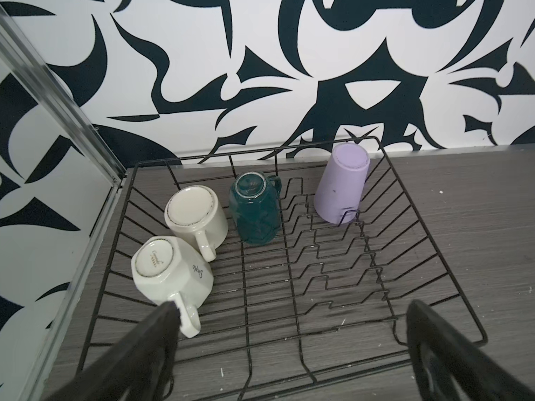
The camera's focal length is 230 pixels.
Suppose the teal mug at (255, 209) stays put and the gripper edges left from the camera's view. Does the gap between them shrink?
yes
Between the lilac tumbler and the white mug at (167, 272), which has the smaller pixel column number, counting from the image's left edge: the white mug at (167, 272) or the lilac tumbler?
the white mug
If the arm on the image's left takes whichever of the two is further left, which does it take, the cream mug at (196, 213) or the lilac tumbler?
the cream mug
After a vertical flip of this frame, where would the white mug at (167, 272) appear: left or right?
left
